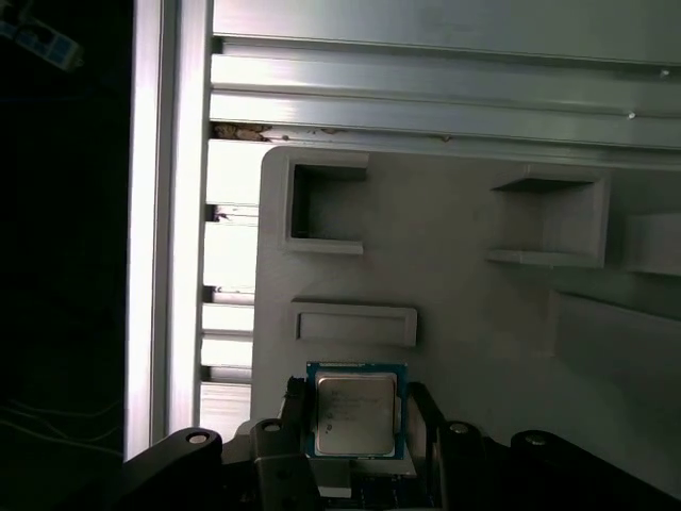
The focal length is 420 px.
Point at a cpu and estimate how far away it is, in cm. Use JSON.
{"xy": [355, 414], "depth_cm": 15.5}
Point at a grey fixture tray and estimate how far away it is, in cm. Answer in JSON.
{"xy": [468, 287], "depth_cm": 20.0}
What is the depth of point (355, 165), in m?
0.162
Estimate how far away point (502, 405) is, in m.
0.205
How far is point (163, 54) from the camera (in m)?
0.199
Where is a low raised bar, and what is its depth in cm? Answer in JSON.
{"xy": [353, 325], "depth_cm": 19.2}
